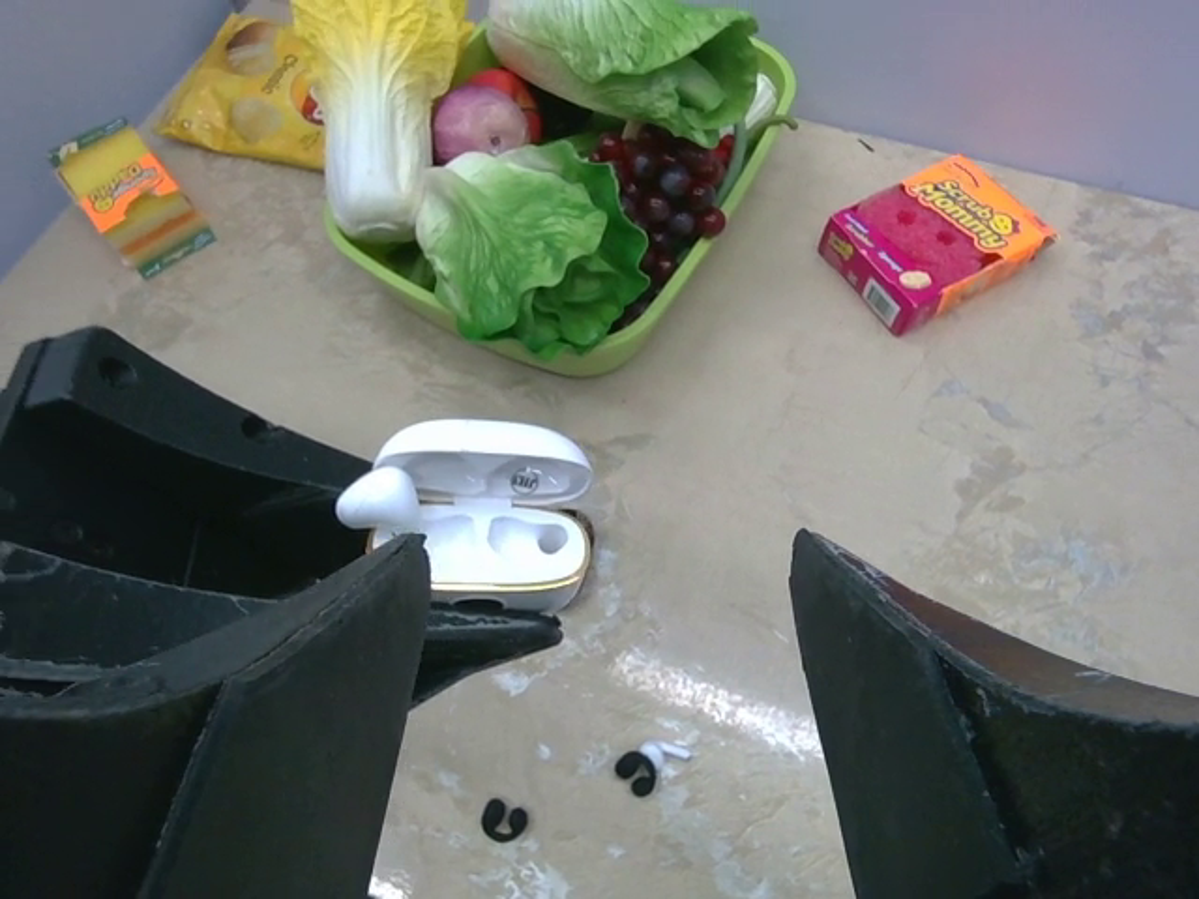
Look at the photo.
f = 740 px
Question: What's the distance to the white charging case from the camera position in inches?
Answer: 7.2 in

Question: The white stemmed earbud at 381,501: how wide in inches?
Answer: 0.7 in

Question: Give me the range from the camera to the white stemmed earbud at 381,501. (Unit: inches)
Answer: 6.6 in

